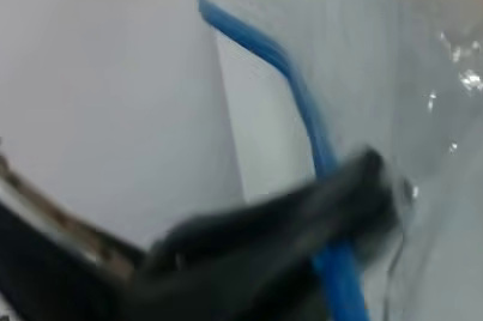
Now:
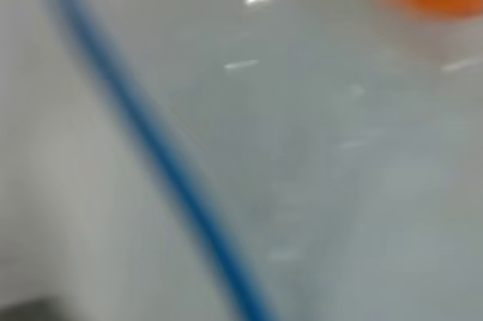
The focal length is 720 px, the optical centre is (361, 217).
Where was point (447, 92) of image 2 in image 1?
out of view
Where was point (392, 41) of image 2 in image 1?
out of view
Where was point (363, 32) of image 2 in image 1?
out of view
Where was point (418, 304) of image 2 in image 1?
out of view
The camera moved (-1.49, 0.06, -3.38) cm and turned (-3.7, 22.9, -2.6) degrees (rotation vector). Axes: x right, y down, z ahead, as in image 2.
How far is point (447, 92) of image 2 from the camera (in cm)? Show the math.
In image 1: out of view, so can't triangulate
Estimated depth ~ 26.9 cm
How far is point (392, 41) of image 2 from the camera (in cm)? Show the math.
In image 1: out of view, so can't triangulate
Estimated depth ~ 28.3 cm
